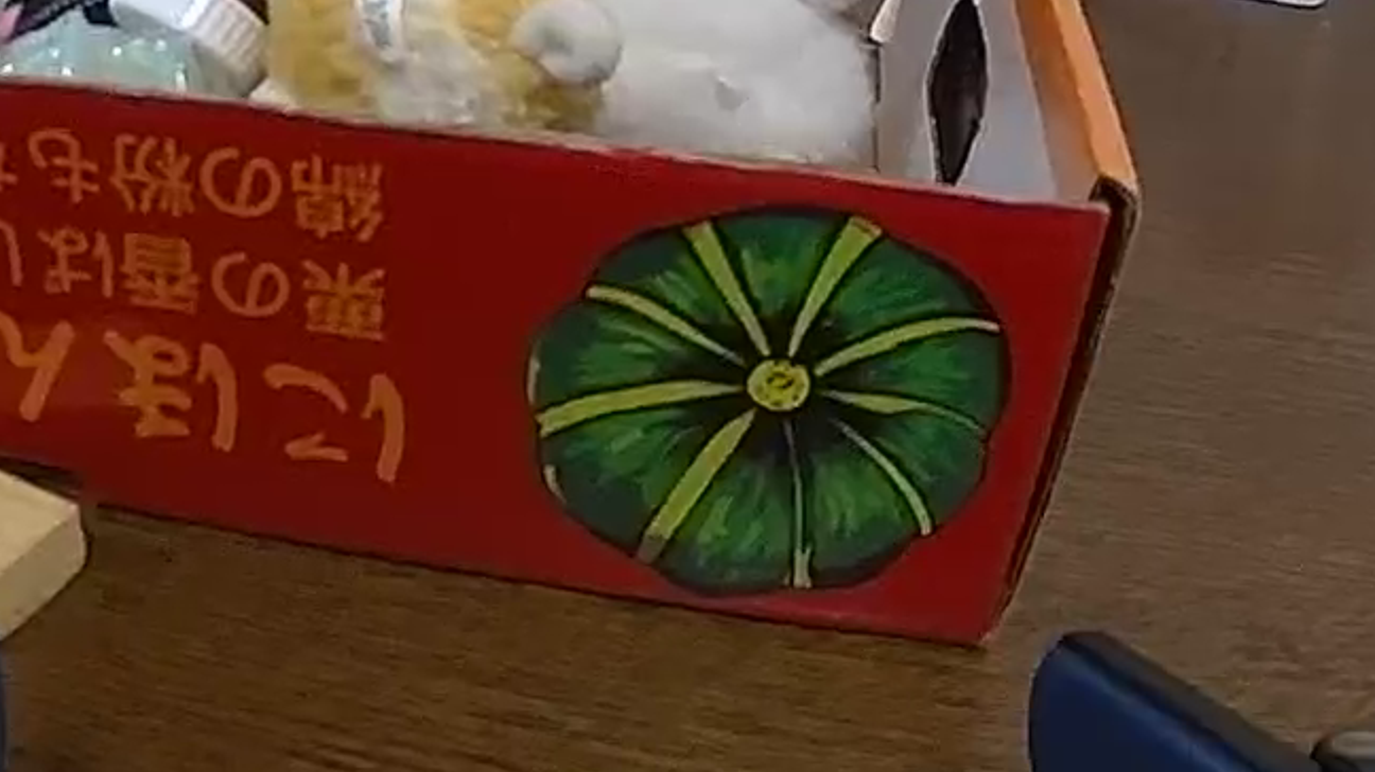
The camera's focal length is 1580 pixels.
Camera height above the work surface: 0.147 m
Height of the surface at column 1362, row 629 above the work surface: 0.000 m
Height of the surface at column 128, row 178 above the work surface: 0.059 m
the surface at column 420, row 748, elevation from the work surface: 0.000 m
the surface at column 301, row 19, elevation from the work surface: 0.062 m
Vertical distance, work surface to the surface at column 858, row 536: 0.020 m
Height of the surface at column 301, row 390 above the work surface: 0.030 m
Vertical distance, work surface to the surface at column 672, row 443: 0.031 m
